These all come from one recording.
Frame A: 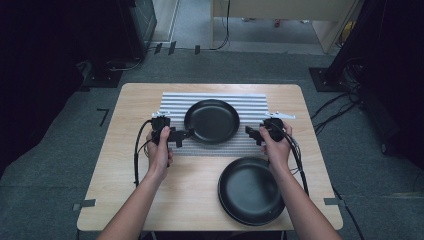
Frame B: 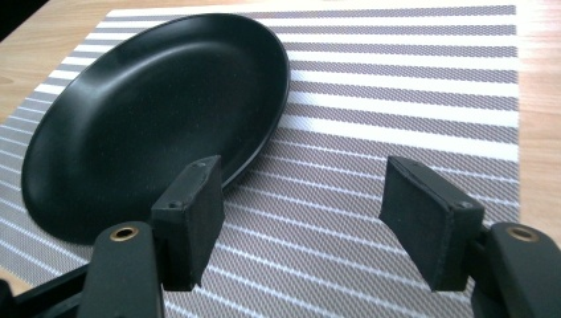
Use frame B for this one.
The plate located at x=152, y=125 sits 9.1 inches from the camera.
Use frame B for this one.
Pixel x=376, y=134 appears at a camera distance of 7.1 inches.
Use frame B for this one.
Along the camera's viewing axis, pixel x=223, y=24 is 9.9 inches out.
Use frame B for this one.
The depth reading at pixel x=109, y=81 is 10.6 inches.
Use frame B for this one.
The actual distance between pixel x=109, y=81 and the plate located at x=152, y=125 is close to 3.2 inches.
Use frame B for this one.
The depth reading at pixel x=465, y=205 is 2.7 inches.
